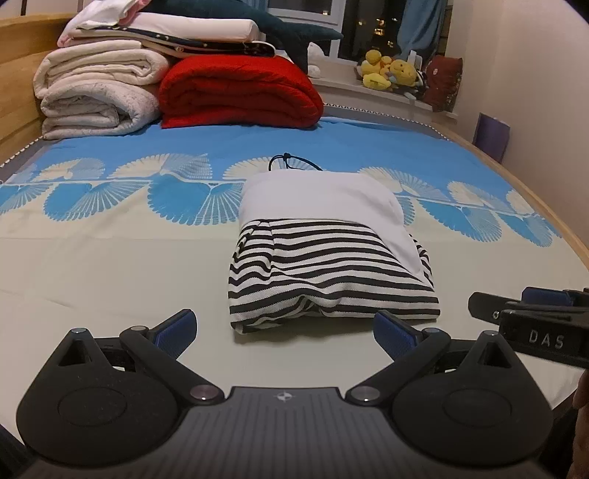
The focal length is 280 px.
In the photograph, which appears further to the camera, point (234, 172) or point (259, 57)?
point (259, 57)

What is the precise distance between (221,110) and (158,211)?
57.1 cm

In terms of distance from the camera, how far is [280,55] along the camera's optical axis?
938 millimetres

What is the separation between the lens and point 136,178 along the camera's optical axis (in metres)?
0.548

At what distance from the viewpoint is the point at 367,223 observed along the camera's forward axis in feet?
1.192

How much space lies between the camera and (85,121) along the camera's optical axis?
0.745 metres

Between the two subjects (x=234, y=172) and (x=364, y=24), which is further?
(x=364, y=24)

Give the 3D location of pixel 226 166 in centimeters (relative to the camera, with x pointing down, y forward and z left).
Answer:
(-18.9, 62.4, 14.6)

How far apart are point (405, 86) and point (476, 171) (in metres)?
0.807

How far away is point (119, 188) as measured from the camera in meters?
0.508

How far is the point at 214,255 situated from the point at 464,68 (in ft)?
5.733

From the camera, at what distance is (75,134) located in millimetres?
760

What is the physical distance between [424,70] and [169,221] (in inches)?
75.45

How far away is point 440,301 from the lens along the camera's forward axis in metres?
0.354

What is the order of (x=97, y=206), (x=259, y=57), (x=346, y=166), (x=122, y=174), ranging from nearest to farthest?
(x=97, y=206)
(x=122, y=174)
(x=346, y=166)
(x=259, y=57)

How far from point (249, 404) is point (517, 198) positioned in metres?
1.126

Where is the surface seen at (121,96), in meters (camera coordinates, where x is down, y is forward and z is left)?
(-0.510, 0.705, 0.567)

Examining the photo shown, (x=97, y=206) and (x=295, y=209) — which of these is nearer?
(x=295, y=209)

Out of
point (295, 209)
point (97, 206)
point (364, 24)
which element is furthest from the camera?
point (364, 24)

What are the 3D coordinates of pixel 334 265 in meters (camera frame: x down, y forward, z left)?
(0.022, 0.297, -0.052)

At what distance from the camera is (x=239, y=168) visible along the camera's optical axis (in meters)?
0.617

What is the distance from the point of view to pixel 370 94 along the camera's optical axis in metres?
1.298

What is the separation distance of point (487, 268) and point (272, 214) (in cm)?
42.2
